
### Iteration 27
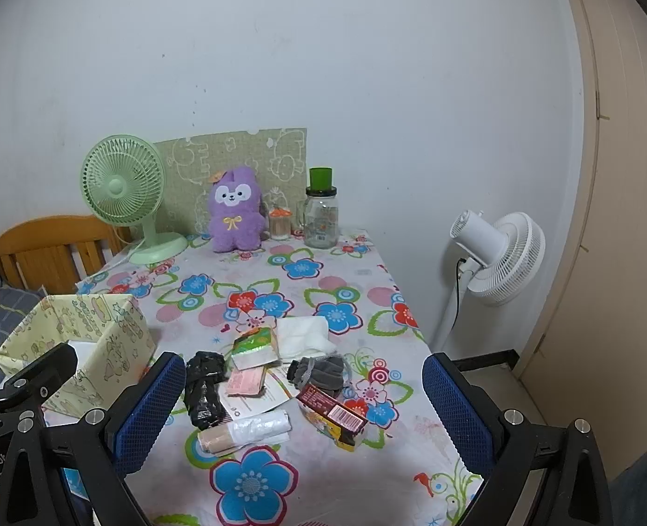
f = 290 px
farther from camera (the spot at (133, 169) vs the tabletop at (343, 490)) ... spot at (133, 169)

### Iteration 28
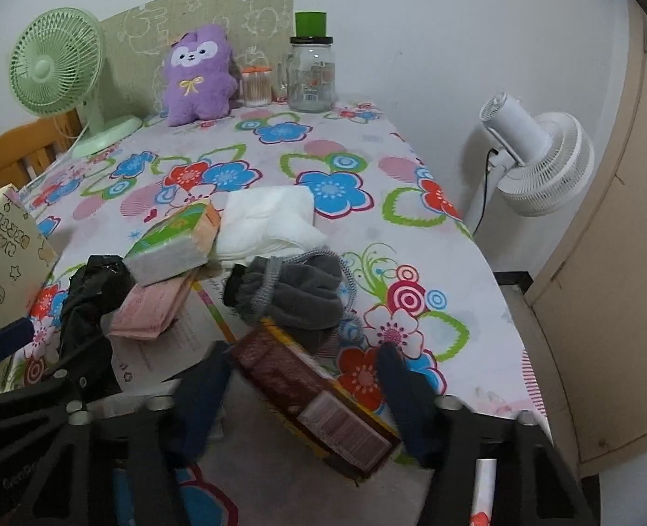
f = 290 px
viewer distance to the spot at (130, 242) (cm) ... 21.3
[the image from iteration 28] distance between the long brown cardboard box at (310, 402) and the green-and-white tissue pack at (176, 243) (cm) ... 11.9

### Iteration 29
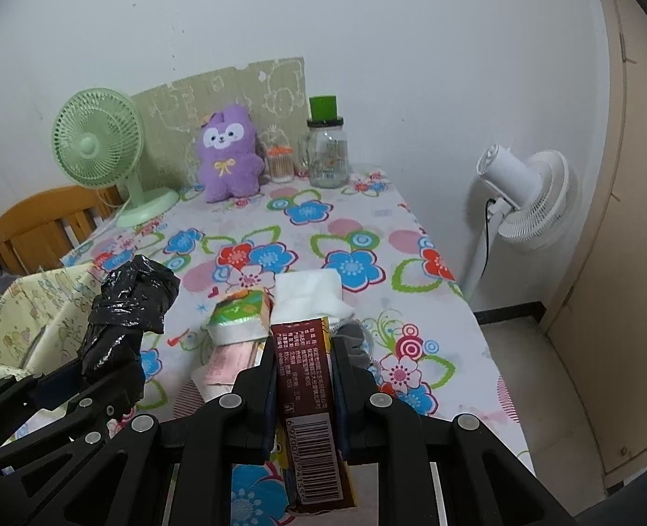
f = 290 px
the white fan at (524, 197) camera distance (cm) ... 54.2

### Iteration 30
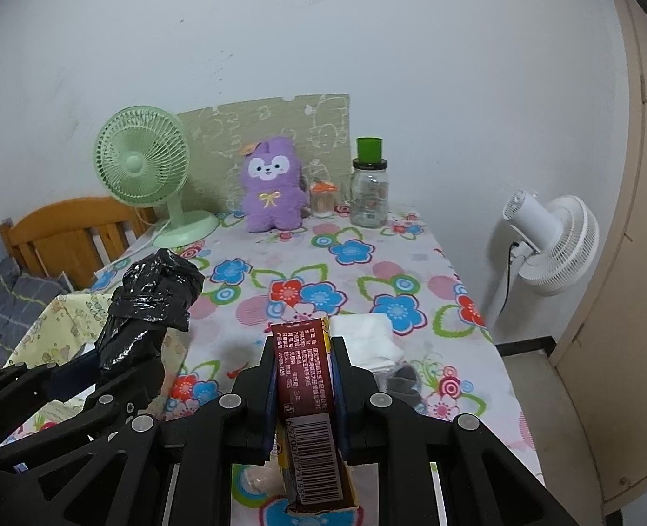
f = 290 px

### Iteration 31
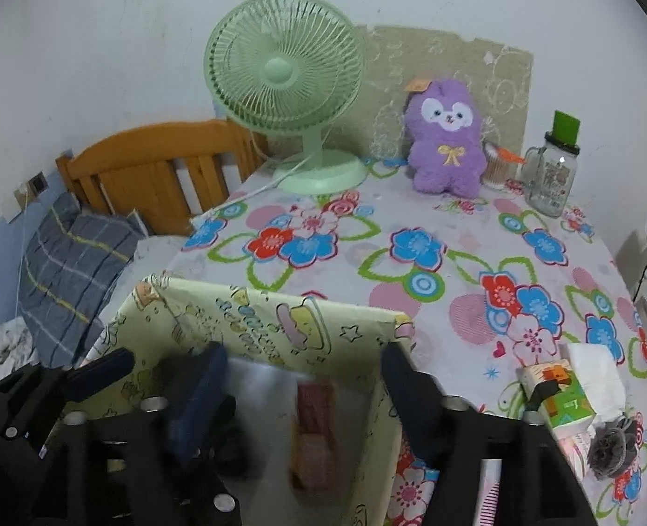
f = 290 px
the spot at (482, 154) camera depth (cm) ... 41.2

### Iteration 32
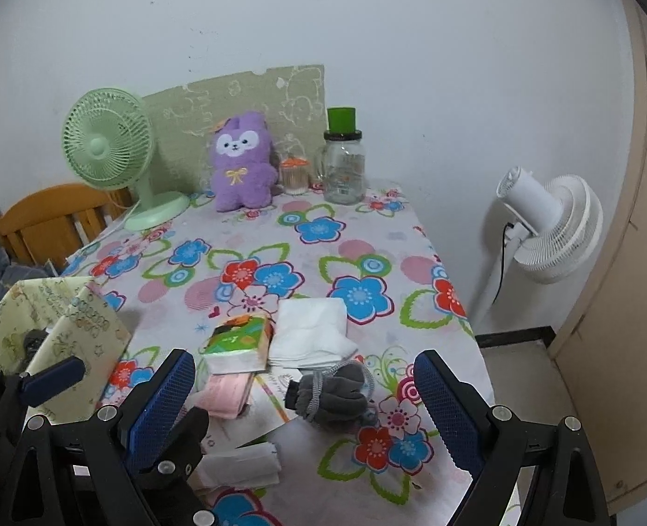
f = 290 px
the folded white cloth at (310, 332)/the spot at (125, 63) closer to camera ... folded white cloth at (310, 332)
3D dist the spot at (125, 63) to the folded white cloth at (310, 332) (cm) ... 76.1
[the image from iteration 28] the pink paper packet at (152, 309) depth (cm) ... 14.0
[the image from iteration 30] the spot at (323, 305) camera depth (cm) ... 40.3
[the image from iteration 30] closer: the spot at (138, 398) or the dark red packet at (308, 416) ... dark red packet at (308, 416)
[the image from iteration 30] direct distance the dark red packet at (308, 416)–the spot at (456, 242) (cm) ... 81.2
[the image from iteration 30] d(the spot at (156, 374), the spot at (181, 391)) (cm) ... 18.7
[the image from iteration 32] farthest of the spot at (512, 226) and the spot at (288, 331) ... spot at (512, 226)
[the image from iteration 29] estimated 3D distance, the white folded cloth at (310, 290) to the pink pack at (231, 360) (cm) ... 10.6
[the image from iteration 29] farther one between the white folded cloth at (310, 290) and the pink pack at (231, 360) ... white folded cloth
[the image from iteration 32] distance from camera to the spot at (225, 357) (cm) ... 22.5
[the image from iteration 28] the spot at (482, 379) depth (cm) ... 14.5
